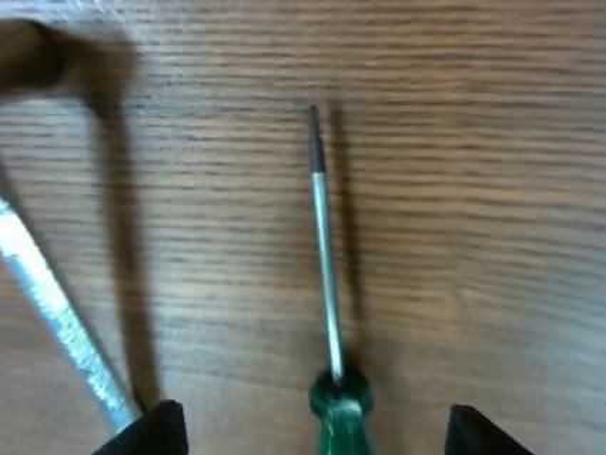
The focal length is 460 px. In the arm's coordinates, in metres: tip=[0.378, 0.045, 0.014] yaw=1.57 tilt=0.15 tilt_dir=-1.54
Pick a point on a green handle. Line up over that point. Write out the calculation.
Green handle: pixel (341, 442)
Spot straight below the gripper: (328, 357)
Gap right in the image ≈ 0.004 m
Gap up in the image ≈ -0.021 m
Image right, in the arm's axes = (cos(yaw), sin(yaw)) = (cos(1.57), sin(1.57)) = (0.001, 1.000)
Image up, in the arm's axes = (-sin(yaw), cos(yaw)) = (-1.000, 0.001)
Move = gap right × image right + gap up × image up = 0.004 × (0.001, 1.000) + (-0.021) × (-1.000, 0.001) = (0.021, 0.004) m
New position = tip + move = (0.378, 0.045) + (0.021, 0.004) = (0.399, 0.049) m
Distance to move = √(0.021² + 0.004²) = 0.021 m
Lined up before the move (within 0.02 m)? 0.021 ≥ 0.02, so no
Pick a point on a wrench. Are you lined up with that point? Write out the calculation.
Wrench: pixel (20, 257)
Spot straight below the gripper: (328, 357)
Gap right in the image ≈ -0.066 m
Gap up in the image ≈ 0.029 m
Image right, in the arm's axes = (cos(yaw), sin(yaw)) = (cos(1.57), sin(1.57)) = (0.001, 1.000)
Image up, in the arm's axes = (-sin(yaw), cos(yaw)) = (-1.000, 0.001)
Move = gap right × image right + gap up × image up = -0.066 × (0.001, 1.000) + 0.029 × (-1.000, 0.001) = (-0.029, -0.066) m
New position = tip + move = (0.378, 0.045) + (-0.029, -0.066) = (0.349, -0.021) m
Distance to move = √((-0.029)² + (-0.066)²) = 0.072 m
Lined up (within 0.02 m)? 0.072 ≥ 0.02, so no
